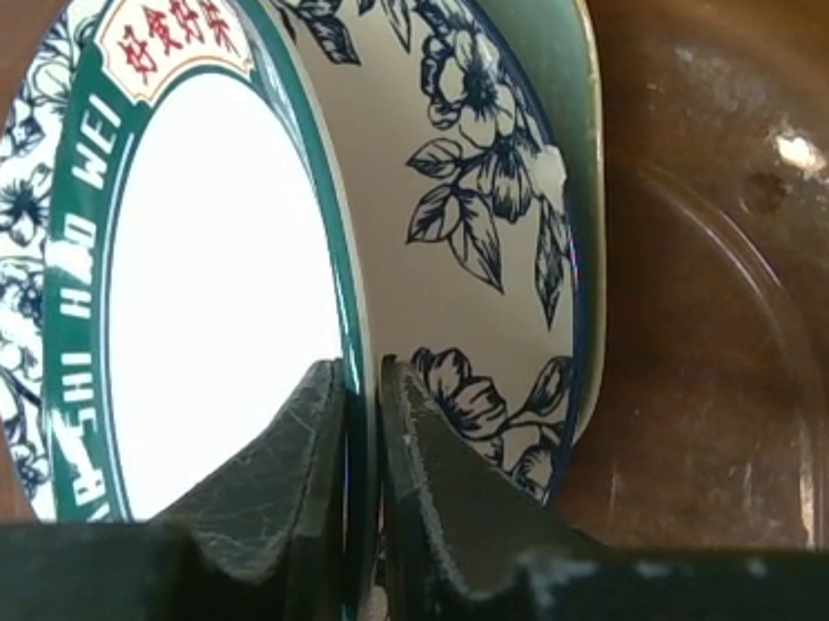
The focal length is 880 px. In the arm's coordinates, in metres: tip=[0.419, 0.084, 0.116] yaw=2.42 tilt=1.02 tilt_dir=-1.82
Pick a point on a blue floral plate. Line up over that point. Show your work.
Blue floral plate: at (451, 161)
Going straight down, the gripper lands at: (514, 351)
Offset right in the picture ≈ -0.018 m
Offset up in the picture ≈ 0.044 m
Picture right, in the arm's axes = (cos(yaw), sin(yaw)) = (cos(2.42), sin(2.42)) = (-0.751, 0.661)
Picture up, in the arm's axes = (-sin(yaw), cos(yaw)) = (-0.661, -0.751)
Move = offset right × picture right + offset up × picture up = -0.018 × (-0.751, 0.661) + 0.044 × (-0.661, -0.751) = (-0.016, -0.045) m
New position = tip + move = (0.419, 0.084) + (-0.016, -0.045) = (0.403, 0.039) m
Distance to move = √((-0.016)² + (-0.045)²) = 0.048 m
Already lined up (within 0.02 m)? 0.048 ≥ 0.02, so no
